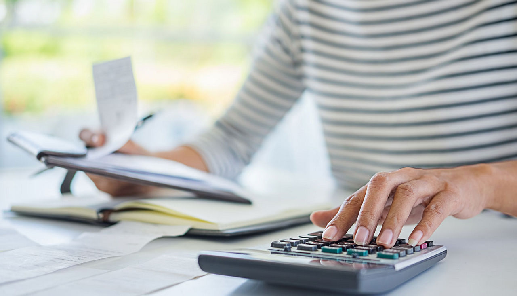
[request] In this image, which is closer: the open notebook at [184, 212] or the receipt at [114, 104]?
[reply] The open notebook
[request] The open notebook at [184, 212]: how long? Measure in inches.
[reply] Approx. 11.8 in
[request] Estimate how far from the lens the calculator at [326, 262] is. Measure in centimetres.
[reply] Approx. 48.4 cm
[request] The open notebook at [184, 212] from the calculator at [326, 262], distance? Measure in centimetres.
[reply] Approx. 21.4 cm
